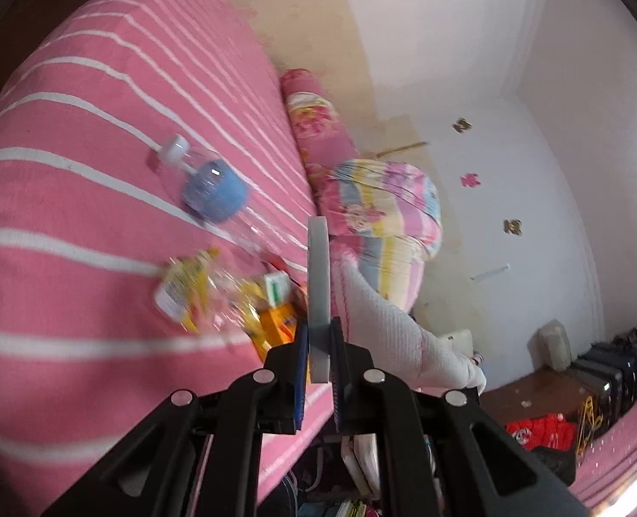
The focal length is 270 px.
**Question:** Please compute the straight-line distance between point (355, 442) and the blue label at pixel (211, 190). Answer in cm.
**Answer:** Around 99.3 cm

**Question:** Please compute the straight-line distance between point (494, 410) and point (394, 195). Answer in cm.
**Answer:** Around 157.4 cm

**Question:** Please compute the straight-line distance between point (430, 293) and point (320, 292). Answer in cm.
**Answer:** Around 197.5 cm

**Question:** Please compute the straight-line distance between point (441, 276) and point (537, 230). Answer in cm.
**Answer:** Around 98.7 cm

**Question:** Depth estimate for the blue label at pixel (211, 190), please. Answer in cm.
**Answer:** Around 25.3 cm

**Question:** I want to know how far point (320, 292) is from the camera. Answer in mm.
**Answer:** Around 116 mm

